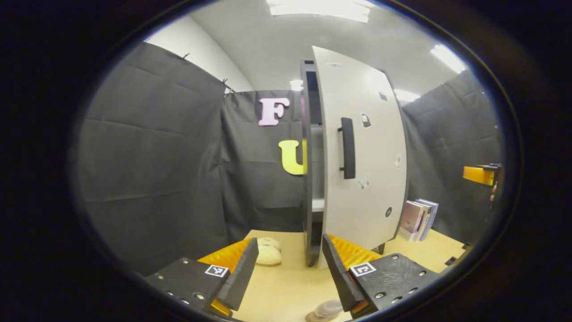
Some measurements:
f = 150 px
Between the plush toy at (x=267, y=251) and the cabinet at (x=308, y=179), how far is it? Around 16.4 inches.
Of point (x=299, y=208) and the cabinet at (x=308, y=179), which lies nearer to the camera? The cabinet at (x=308, y=179).
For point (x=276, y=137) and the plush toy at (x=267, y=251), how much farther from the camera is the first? Around 27.9 inches.
